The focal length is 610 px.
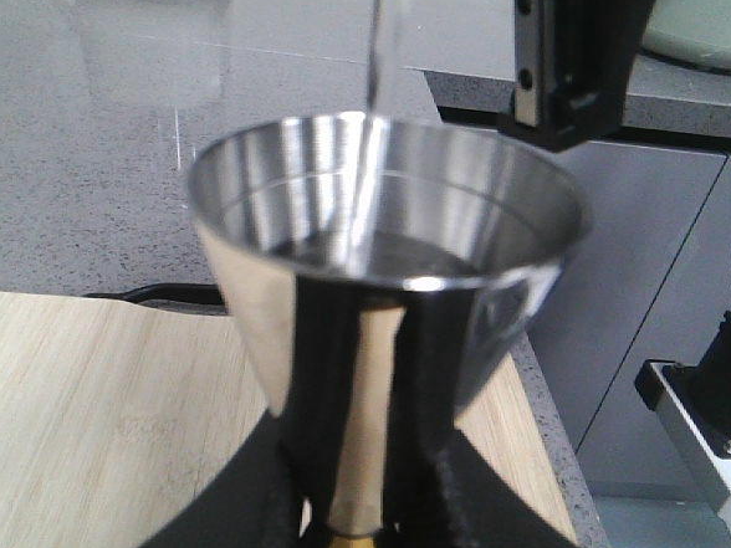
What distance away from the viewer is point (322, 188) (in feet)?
0.368

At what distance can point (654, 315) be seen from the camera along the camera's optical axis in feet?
3.105

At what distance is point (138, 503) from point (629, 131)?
2.439ft

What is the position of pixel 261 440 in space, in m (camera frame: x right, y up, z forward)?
(-0.014, -0.023, 0.084)

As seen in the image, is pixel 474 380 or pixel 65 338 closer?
pixel 474 380

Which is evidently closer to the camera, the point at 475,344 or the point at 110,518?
the point at 475,344

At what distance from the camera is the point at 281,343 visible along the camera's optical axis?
0.227 feet

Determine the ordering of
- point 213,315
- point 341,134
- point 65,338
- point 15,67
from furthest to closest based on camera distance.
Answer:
1. point 15,67
2. point 213,315
3. point 65,338
4. point 341,134

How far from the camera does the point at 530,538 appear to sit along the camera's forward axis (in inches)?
2.70

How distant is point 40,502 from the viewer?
19.6 cm

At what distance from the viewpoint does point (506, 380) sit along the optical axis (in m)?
0.269

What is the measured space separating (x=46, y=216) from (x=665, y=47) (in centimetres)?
82.1

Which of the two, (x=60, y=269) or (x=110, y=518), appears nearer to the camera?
(x=110, y=518)

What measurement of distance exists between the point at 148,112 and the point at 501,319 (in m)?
0.483

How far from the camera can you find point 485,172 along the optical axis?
10.7cm

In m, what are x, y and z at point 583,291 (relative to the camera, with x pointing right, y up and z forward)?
(0.324, -0.026, 0.919)

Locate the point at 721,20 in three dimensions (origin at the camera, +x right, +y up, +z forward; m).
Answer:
(0.459, 0.327, 0.796)

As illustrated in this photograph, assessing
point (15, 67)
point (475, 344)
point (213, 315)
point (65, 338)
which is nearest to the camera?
point (475, 344)

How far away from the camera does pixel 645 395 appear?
18.52 inches

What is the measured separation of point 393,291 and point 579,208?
0.040m

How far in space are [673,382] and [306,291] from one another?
460mm

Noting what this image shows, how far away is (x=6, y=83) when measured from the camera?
1.627 feet

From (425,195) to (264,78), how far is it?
0.522m
